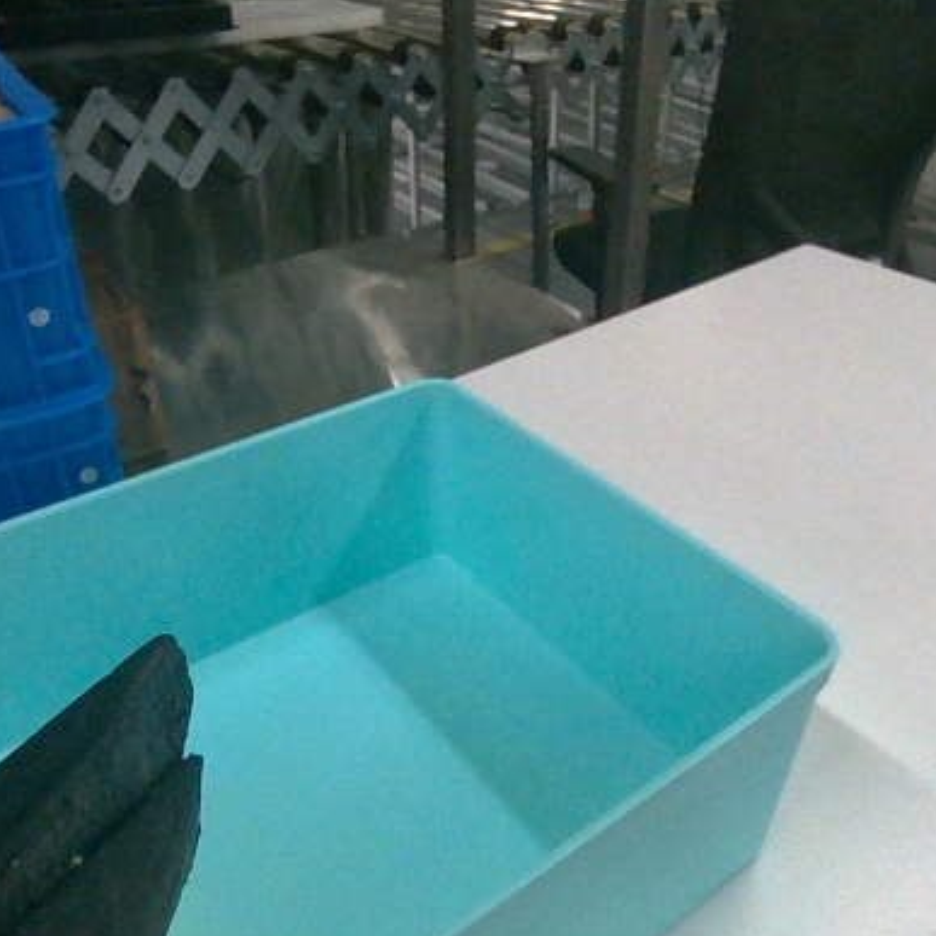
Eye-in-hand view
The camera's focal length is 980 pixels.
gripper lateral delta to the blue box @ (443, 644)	4.1cm left.
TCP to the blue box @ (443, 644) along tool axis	26.4cm.
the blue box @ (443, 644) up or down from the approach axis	Down.
